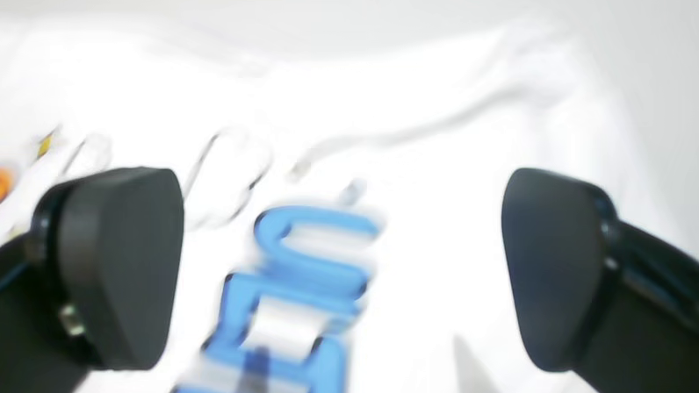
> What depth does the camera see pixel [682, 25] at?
12.0 inches
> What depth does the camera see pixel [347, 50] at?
13.1 inches
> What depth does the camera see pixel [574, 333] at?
2.9 inches
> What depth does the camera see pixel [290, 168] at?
11.4 inches
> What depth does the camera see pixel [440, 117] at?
11.3 inches
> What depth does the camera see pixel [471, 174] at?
10.6 inches
